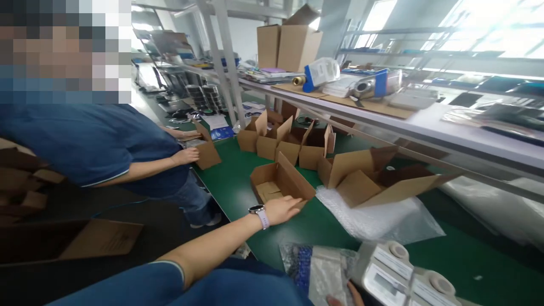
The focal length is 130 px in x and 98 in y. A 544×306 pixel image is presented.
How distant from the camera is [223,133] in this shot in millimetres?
1050

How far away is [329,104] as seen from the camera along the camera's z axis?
1.285ft

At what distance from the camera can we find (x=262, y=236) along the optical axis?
516 mm

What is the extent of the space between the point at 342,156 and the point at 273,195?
0.355 m

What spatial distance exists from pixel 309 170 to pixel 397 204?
402 millimetres

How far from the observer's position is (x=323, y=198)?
0.584m

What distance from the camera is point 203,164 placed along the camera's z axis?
2.258 ft

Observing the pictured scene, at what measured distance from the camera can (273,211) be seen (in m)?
0.331

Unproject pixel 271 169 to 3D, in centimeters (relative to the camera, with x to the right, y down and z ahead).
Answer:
(0.7, 8.3, 57.2)

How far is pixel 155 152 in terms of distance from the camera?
0.546m

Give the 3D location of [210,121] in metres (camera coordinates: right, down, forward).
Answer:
(-0.517, -0.387, 1.163)

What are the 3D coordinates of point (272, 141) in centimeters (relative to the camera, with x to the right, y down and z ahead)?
(1.5, -9.3, 67.1)

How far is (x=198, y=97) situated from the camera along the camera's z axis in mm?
1197

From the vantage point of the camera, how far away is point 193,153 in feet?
1.877

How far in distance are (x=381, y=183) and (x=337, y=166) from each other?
52.9 cm

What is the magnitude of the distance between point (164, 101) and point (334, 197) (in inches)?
78.13

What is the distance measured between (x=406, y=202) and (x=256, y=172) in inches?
25.92

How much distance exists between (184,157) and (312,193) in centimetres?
52.0
